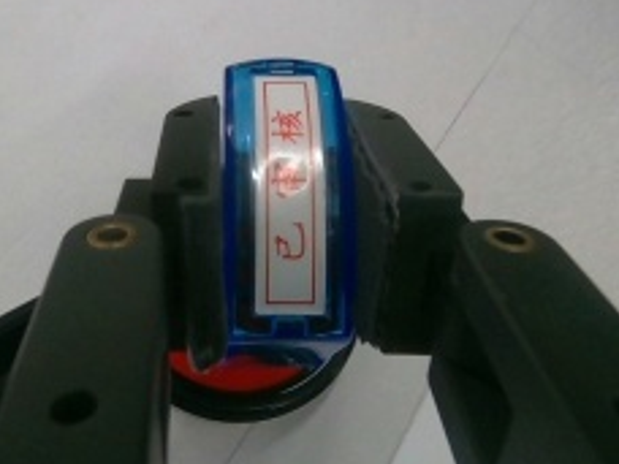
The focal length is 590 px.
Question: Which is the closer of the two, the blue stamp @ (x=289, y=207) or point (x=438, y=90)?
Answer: Should be the blue stamp @ (x=289, y=207).

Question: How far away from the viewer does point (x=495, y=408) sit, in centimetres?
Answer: Estimated at 7.9 centimetres.

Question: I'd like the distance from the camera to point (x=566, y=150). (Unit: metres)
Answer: Approximately 0.218 metres.

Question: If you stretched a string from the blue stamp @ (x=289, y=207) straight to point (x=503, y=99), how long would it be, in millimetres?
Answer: I get 146 millimetres.

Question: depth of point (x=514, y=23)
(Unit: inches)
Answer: About 9.2 inches.

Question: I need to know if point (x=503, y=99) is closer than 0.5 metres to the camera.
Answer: Yep.

